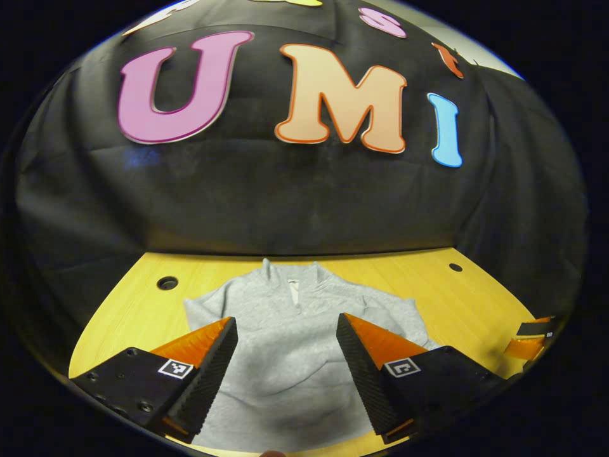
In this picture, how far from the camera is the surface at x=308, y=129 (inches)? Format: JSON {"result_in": 14.6}
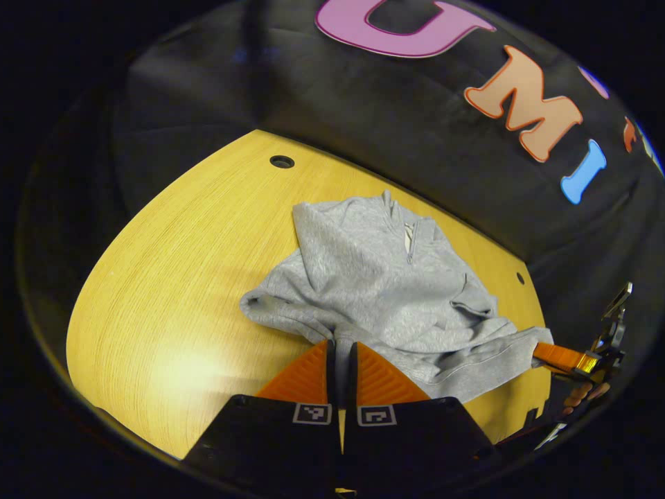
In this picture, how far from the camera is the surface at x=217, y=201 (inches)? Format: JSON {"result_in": 11.7}
